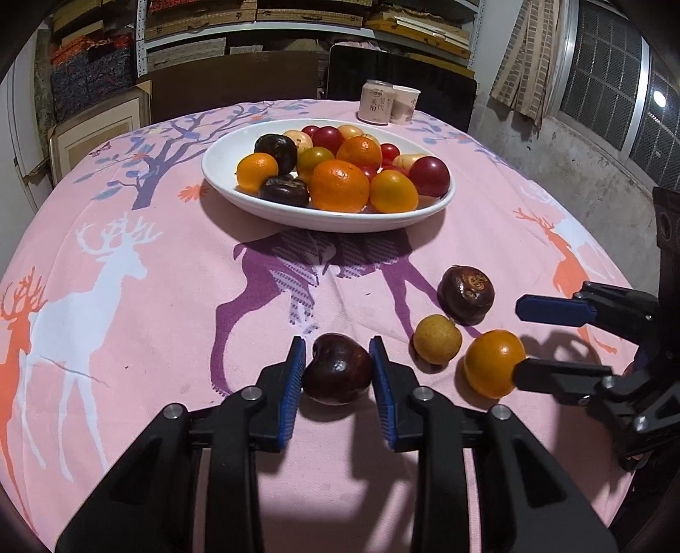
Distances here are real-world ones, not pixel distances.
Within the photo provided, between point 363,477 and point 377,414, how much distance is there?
0.111 ft

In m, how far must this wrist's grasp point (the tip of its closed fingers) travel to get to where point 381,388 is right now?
0.045

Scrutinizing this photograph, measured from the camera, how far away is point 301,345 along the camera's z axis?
0.114m

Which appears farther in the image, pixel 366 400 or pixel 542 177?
pixel 542 177

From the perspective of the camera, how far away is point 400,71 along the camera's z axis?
102.0cm

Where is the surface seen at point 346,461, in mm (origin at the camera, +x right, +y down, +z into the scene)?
(5, 85, 101)

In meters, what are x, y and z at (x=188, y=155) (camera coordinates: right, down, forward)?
(-0.196, -0.166, 0.279)

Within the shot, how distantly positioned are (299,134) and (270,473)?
28.7cm

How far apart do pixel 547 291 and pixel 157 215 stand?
37.4 cm

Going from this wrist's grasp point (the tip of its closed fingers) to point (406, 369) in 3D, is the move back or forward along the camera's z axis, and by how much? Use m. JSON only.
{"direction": "back", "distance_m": 0.037}

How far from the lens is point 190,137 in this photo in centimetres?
34.1

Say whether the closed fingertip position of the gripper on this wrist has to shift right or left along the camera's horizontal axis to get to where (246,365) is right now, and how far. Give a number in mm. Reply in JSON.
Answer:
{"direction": "left", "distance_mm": 47}

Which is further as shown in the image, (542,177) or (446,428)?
(542,177)

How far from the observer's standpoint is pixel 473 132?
142.2cm

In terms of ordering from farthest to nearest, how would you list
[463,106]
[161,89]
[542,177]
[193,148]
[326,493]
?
[463,106] > [542,177] > [161,89] > [193,148] > [326,493]

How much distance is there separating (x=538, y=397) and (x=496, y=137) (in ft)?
5.784

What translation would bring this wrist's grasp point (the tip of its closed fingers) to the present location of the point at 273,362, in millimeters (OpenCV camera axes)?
(-33, 9, 0)

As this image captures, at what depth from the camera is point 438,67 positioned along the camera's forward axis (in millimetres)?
1036

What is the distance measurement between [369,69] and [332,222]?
51.70 inches

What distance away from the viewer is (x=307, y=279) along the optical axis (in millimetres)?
172

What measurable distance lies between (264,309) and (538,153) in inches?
65.96

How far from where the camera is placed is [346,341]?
0.114 m

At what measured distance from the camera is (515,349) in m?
0.114

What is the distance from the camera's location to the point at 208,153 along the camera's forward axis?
0.690 feet

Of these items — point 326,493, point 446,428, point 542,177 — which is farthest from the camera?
point 542,177

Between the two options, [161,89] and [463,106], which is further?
[463,106]

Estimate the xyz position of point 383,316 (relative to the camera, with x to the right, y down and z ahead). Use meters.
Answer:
(0.029, 0.022, 0.159)
